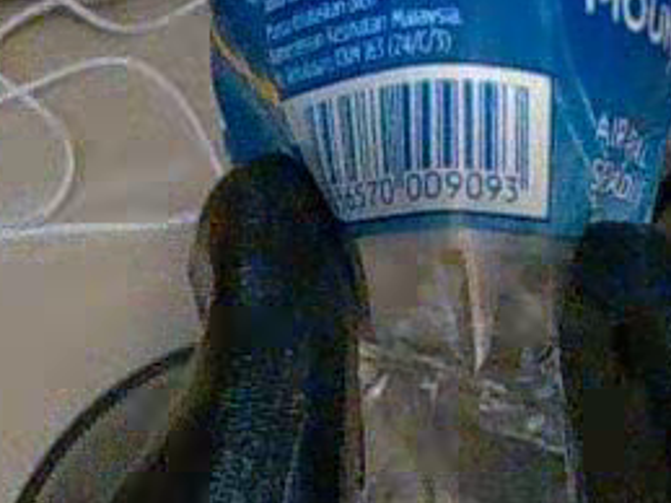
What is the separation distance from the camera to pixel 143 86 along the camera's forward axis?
2.826 ft

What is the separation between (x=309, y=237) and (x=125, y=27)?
2.748 ft

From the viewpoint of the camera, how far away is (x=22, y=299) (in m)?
0.778

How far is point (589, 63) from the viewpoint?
3.55 inches

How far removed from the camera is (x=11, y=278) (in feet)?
2.576

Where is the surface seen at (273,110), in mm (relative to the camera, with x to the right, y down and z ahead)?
(-6, -13, 97)

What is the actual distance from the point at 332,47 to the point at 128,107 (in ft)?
2.576

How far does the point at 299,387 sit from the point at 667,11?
0.175ft

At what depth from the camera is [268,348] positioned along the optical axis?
7.0 cm

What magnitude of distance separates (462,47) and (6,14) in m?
0.867

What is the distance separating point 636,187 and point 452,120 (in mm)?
21

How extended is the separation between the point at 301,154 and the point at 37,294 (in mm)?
717

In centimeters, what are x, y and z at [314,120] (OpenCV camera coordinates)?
(-0.2, -1.2, 9.4)

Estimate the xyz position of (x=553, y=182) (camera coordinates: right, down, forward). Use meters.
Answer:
(0.019, -0.006, 0.092)

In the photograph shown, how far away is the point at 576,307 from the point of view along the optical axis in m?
0.086

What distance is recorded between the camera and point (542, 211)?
0.302 feet

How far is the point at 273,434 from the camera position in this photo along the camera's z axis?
0.212 feet

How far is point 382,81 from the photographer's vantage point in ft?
0.295
